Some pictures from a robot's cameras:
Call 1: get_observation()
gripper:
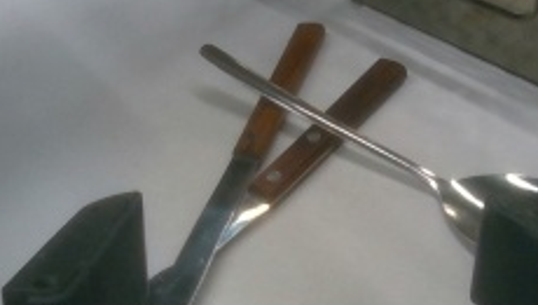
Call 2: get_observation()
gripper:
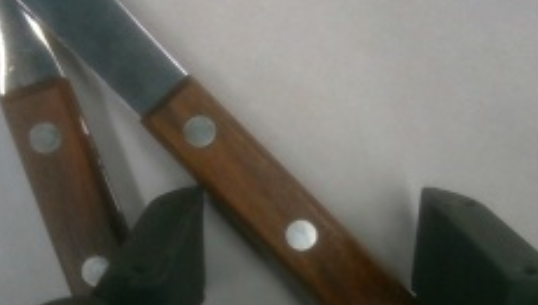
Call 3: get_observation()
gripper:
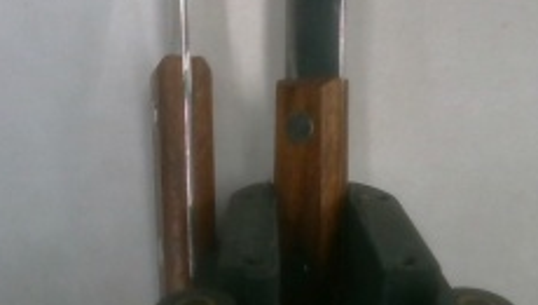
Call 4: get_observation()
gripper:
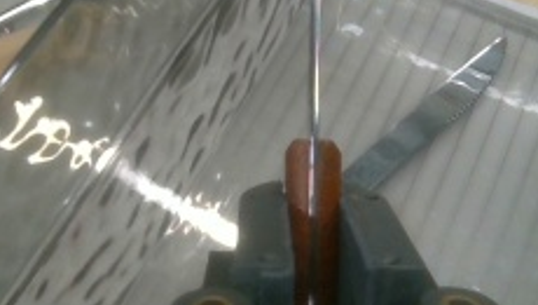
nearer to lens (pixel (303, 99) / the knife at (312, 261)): the knife at (312, 261)
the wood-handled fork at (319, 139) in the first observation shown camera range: 224 millimetres
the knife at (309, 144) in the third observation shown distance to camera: 81 millimetres
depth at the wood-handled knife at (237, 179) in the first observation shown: 221 millimetres
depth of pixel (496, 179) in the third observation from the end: 114 millimetres
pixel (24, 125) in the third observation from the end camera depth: 90 millimetres
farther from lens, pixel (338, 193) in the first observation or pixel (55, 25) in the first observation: pixel (55, 25) in the first observation
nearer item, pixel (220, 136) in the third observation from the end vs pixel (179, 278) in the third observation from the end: pixel (179, 278) in the third observation from the end
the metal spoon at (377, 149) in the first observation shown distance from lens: 222 millimetres
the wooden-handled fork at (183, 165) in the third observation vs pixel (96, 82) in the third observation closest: the wooden-handled fork at (183, 165) in the third observation
